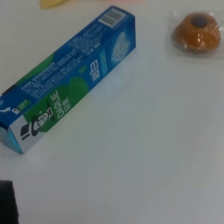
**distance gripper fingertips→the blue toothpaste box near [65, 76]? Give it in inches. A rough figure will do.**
13

